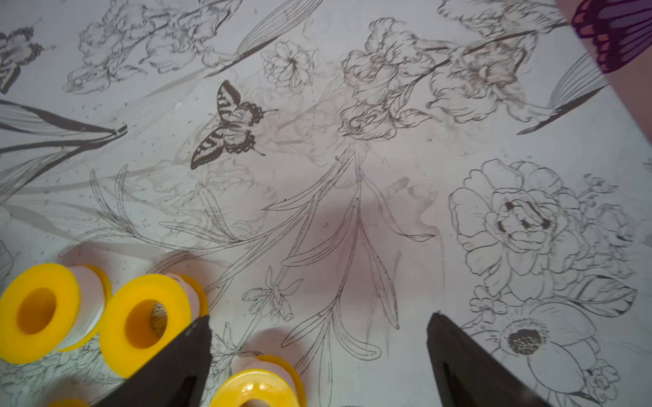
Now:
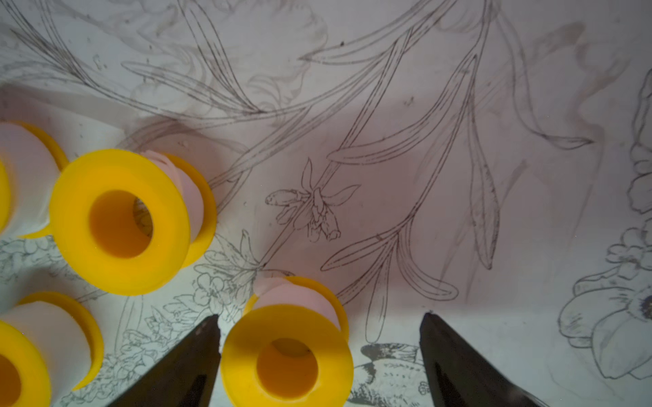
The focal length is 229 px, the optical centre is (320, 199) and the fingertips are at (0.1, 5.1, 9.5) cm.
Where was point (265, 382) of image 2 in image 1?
out of view
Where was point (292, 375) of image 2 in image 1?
out of view
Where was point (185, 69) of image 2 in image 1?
[196, 222]
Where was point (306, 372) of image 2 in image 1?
out of view
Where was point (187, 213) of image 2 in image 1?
[190, 310]
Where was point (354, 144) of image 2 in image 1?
[296, 254]
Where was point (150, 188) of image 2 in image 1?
[169, 295]
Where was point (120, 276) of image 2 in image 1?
[138, 363]
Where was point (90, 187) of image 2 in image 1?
[131, 300]
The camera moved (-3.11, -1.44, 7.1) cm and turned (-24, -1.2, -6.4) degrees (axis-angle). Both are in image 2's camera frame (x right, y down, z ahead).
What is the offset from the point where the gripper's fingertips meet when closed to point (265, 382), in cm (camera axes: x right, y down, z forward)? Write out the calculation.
Same point in image 1: out of view, so can't triangulate
Depth ≈ 9.3 cm
Right of the camera ≈ -2.2 cm
Down from the camera ≈ 6.9 cm
Offset = (right, down, depth) − fingertips = (-2.2, 6.9, 9.3) − (0.1, 5.1, 9.5) = (-2.3, 1.8, -0.2) cm
If I closed now, would that point be between the fingertips? maybe
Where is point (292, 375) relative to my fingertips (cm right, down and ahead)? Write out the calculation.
Same point in image 1: out of view, so can't triangulate
Depth ≈ 9.8 cm
Right of the camera ≈ -1.2 cm
Down from the camera ≈ 7.0 cm
Offset = (right, down, depth) − fingertips = (-1.2, 7.0, 9.8) − (0.1, 5.1, 9.5) = (-1.3, 1.9, 0.3) cm
If I closed now, would that point be between the fingertips? no
